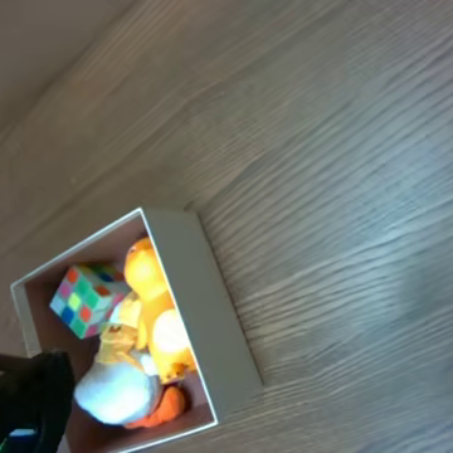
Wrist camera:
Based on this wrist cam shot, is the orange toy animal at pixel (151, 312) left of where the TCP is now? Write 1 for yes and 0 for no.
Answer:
1
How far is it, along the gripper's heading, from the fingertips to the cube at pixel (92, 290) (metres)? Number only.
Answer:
0.284
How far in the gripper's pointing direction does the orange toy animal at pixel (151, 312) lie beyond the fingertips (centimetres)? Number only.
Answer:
24.6
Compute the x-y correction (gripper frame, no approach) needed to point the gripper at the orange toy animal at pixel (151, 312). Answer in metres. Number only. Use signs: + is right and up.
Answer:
[-0.105, -0.166]
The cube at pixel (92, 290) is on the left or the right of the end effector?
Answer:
left
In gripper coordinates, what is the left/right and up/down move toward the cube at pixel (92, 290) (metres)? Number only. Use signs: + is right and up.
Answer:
[-0.177, -0.166]
